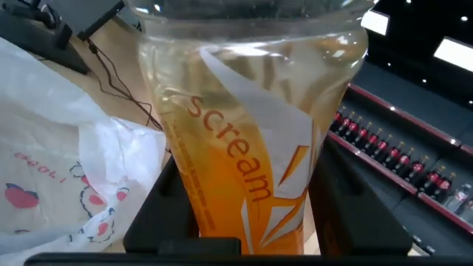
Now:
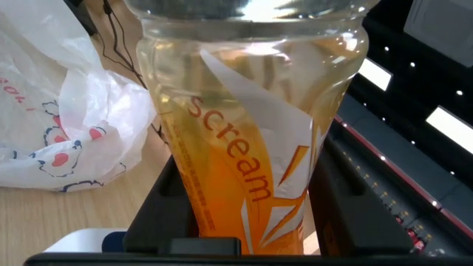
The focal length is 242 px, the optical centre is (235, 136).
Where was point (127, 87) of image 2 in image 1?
[134, 133]
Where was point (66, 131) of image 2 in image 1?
[95, 189]
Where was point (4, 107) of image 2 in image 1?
[43, 188]
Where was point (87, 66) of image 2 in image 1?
[93, 119]
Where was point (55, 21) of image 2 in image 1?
[56, 91]
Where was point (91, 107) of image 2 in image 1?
[108, 158]
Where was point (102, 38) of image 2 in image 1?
[96, 75]
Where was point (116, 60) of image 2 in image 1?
[114, 93]
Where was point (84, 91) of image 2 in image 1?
[98, 144]
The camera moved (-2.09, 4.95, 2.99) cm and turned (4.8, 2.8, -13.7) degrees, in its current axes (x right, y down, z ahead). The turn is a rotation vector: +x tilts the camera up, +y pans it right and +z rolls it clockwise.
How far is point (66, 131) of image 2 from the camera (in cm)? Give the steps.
Same point in image 1: (95, 189)
Lens distortion: small
Without the rotation = (95, 189) rotated by (-4.8, -2.8, 13.7) degrees = (65, 174)
Parallax in y = 174 - 131 = 43 px
Pixels from centre = 174 - 136 = 38 px
Depth = (focal length * move down - pixels from centre * move ahead) / parallax = (242 * 4.95 - 38 * 2.99) / 43 = (1197.9 - 113.62) / 43 = 1084.28 / 43 = 25.2 cm
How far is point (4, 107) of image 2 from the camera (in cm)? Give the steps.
Same point in image 1: (43, 188)
Lens distortion: too large to triangulate
Depth by eye ≈ 21.0 cm
